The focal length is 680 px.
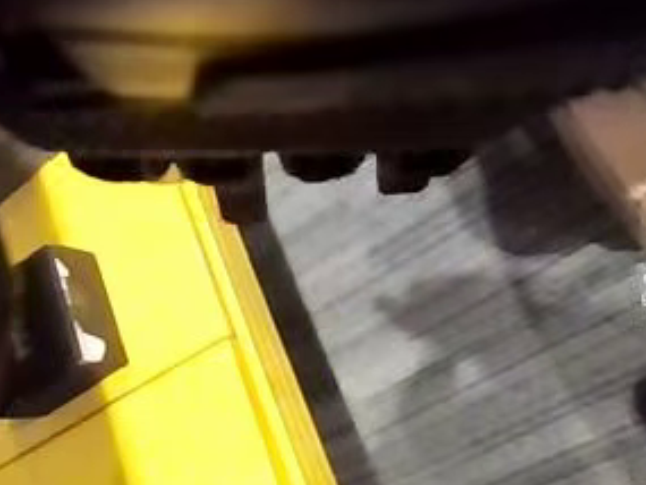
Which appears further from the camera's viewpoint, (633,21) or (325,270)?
(325,270)

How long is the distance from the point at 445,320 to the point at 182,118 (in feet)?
2.101

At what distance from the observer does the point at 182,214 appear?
0.539m

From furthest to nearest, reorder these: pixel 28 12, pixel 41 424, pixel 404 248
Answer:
pixel 404 248 > pixel 41 424 > pixel 28 12

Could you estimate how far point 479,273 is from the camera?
2.217 feet

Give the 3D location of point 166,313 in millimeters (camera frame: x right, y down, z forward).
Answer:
(-123, 58, 528)

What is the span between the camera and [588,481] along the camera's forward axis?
611mm

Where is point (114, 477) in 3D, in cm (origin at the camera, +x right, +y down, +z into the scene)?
(-16.7, 19.2, 52.1)

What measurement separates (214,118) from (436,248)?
646 mm

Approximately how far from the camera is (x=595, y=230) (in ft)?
2.107

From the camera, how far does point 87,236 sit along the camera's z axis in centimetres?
57.4

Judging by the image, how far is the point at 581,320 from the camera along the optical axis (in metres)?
0.634

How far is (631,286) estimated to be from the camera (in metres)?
0.624

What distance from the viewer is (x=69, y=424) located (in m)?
0.549

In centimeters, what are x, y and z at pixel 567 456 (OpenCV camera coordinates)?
(21.0, 18.9, 62.1)

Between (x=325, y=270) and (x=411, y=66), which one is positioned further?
(x=325, y=270)

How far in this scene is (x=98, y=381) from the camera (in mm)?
539

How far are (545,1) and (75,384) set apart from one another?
54.0cm

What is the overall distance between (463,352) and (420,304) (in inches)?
2.41

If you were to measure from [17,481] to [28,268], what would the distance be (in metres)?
0.201

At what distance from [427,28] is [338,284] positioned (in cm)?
67.4

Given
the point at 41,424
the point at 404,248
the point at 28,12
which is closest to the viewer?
the point at 28,12

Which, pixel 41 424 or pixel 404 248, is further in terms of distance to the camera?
pixel 404 248
